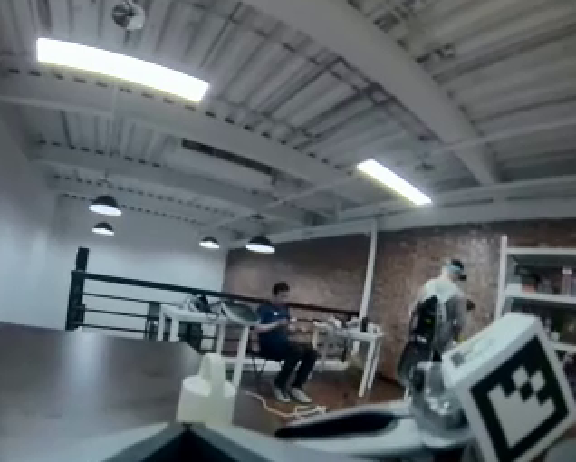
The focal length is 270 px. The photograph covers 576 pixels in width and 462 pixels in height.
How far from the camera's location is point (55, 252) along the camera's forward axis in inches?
153.19

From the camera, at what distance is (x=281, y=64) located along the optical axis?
7.550ft

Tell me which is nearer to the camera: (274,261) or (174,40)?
(174,40)

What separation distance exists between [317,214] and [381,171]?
311.2cm

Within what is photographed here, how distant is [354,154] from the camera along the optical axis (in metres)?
3.714

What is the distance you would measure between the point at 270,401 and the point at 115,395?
2.249 meters

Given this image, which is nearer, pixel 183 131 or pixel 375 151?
pixel 183 131

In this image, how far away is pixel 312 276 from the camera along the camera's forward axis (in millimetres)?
5552

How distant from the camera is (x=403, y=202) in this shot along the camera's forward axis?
4108 mm

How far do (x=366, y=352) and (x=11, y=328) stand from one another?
4388 mm

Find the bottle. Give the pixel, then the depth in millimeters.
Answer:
(209, 388), 228 millimeters

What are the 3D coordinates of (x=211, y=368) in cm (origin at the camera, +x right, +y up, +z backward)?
(-6.8, -13.3, -23.7)

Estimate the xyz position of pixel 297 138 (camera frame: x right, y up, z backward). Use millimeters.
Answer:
(149, 1108, -3471)

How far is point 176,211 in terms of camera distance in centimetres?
525.5

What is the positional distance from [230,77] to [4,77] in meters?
2.230

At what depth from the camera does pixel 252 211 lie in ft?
17.596

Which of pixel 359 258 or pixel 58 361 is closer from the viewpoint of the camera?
pixel 58 361

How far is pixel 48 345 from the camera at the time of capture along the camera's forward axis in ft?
1.882
